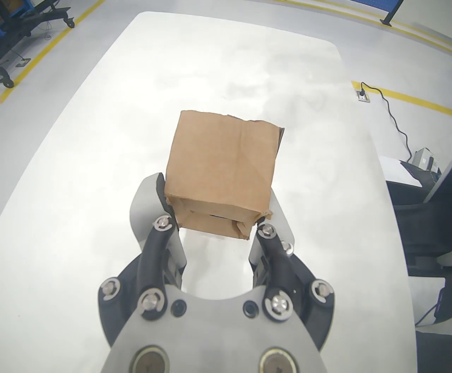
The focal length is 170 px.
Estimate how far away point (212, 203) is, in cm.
10.1
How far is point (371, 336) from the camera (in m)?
0.185
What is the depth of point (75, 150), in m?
0.261
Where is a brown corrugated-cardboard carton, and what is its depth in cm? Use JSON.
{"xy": [220, 167], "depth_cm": 11.2}
